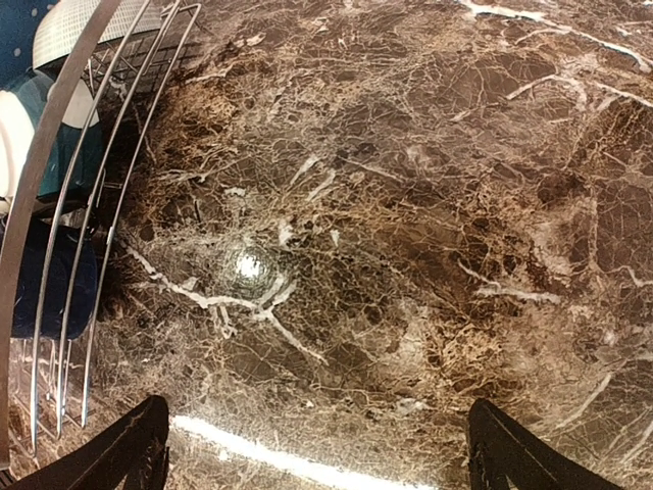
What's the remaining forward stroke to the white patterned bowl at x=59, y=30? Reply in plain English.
The along-axis distance from the fingertips to the white patterned bowl works out to 14.2 centimeters.
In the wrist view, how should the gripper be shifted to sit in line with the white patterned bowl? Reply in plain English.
Along its own axes, the gripper should go toward the white patterned bowl by 17.3 centimeters left and 14.9 centimeters up.
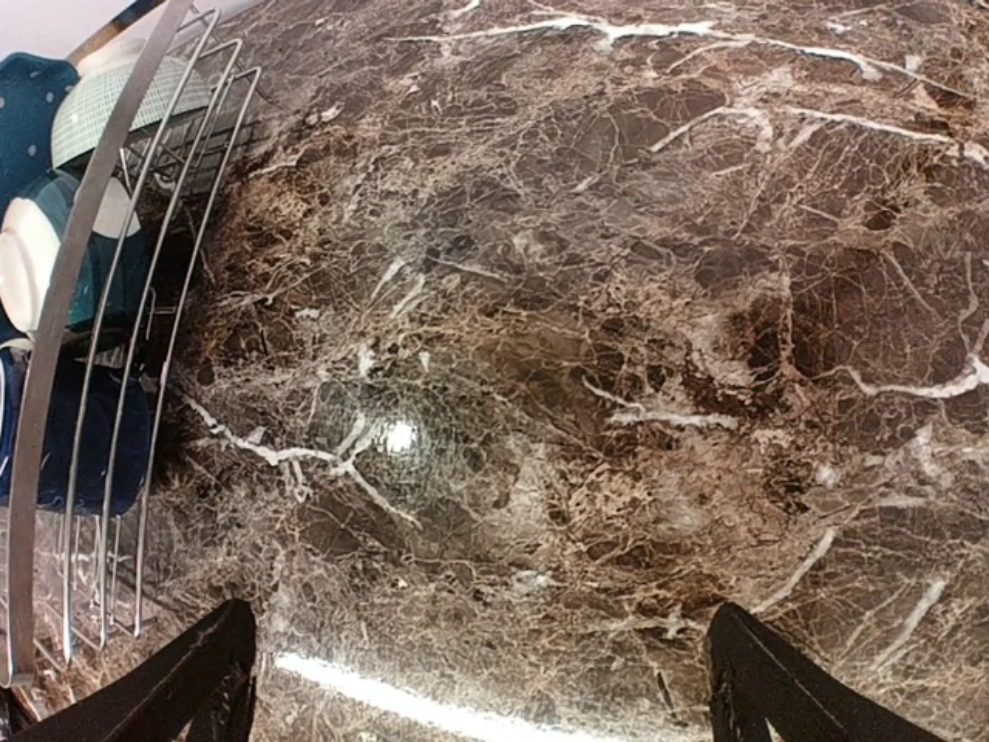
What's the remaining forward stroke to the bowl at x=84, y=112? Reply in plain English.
The along-axis distance from the fingertips to the bowl at x=84, y=112 works out to 18.3 centimeters.
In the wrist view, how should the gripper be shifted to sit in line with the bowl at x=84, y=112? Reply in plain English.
Along its own axes, the gripper should go toward the bowl at x=84, y=112 by 21.5 centimeters left and 12.5 centimeters up.
